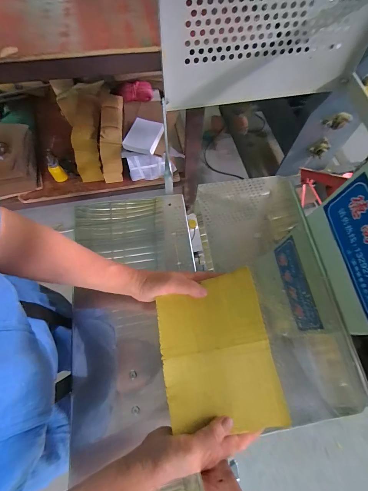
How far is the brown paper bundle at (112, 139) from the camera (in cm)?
105.3
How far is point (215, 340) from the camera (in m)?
0.36
